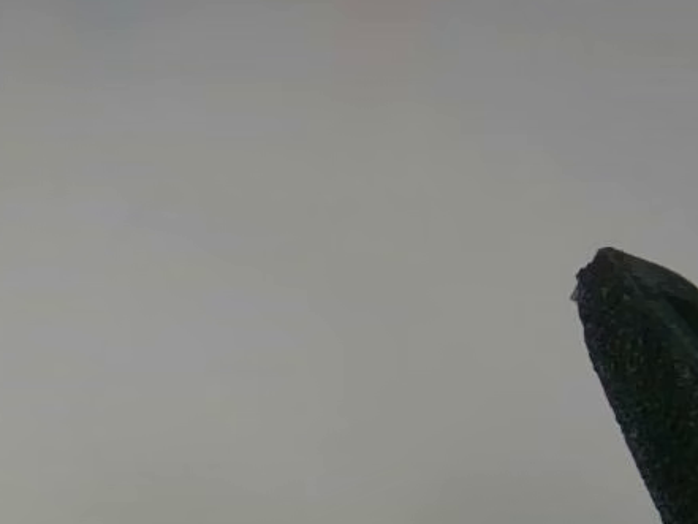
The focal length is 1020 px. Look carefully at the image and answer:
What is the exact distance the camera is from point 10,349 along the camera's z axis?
0.965ft

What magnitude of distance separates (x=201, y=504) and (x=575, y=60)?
0.29m

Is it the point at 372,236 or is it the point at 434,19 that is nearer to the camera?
the point at 372,236

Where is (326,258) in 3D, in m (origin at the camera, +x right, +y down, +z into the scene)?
(-0.009, -0.001, 0.347)

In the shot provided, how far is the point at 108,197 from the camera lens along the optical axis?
1.184 feet

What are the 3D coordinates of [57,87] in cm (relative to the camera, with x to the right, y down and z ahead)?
(-12.2, -7.4, 42.1)

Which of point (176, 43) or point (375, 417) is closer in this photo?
point (375, 417)

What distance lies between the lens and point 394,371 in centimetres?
30.8

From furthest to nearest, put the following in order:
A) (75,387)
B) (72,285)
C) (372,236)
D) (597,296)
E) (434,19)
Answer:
(434,19) > (372,236) > (72,285) > (75,387) > (597,296)

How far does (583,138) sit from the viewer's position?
0.42m

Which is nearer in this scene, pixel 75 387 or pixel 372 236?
pixel 75 387

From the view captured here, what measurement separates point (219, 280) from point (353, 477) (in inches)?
3.45

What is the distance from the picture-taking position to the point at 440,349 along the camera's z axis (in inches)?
12.52

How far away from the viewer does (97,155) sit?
38.3 centimetres

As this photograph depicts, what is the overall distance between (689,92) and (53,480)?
1.040 ft

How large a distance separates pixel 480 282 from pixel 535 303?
18 millimetres

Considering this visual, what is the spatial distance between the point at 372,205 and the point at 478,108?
0.283 feet

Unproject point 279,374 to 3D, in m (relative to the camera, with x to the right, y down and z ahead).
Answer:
(-0.021, 0.033, 0.301)

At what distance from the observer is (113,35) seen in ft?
1.51

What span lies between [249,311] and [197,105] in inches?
5.05

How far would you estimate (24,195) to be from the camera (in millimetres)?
357

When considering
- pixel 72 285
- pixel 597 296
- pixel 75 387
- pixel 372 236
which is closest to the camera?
pixel 597 296

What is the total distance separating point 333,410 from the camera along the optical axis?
0.29m
